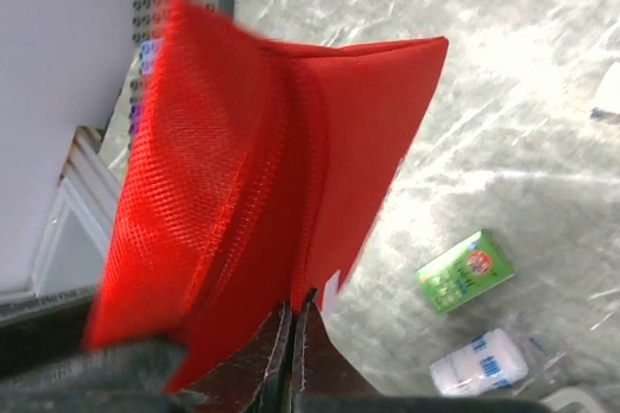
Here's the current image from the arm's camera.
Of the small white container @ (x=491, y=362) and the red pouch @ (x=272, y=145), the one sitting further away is the small white container.
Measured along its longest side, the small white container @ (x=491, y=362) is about 5.9 centimetres.
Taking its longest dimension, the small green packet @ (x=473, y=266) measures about 5.7 centimetres.
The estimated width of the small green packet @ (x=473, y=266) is 3.4 centimetres.
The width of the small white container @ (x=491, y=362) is 2.9 centimetres.
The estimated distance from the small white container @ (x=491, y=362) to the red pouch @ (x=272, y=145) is 22.9 centimetres.
